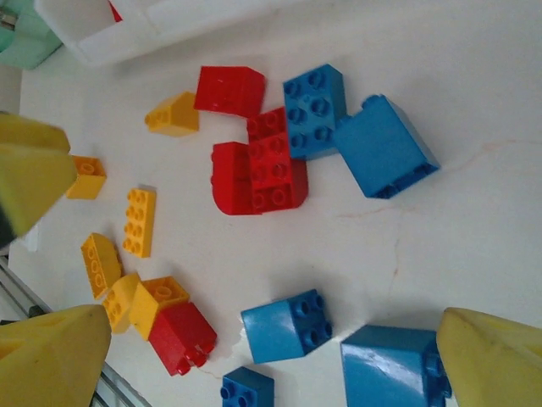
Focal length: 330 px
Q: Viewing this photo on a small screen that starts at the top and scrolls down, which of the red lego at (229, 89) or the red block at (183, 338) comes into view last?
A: the red block
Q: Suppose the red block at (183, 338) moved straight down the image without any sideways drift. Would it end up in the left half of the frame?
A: yes
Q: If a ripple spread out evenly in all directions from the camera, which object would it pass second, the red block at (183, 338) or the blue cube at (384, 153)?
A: the red block
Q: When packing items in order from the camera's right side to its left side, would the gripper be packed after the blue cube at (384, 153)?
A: yes
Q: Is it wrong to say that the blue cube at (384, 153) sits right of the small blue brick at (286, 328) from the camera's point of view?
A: no
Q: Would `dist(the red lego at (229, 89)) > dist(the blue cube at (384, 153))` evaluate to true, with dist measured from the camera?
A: yes
